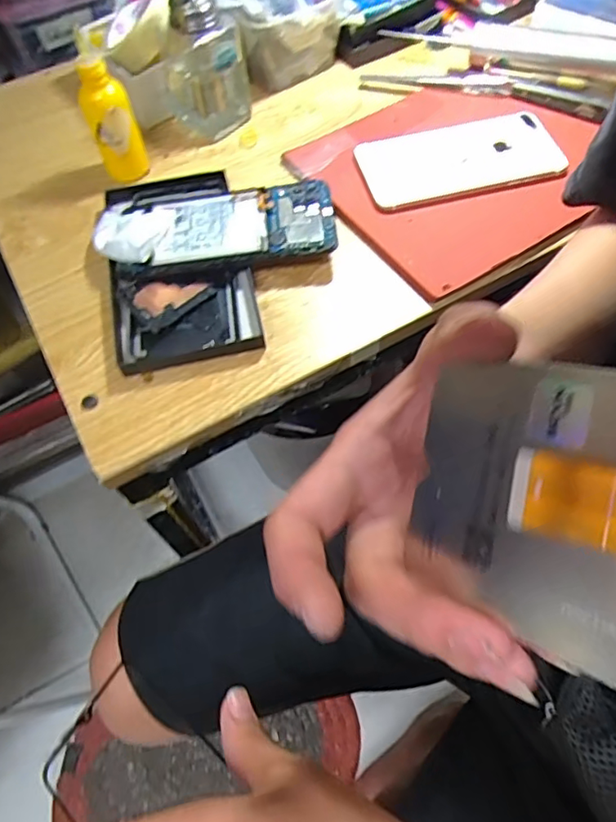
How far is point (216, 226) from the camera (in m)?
0.390
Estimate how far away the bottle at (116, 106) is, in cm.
42.1
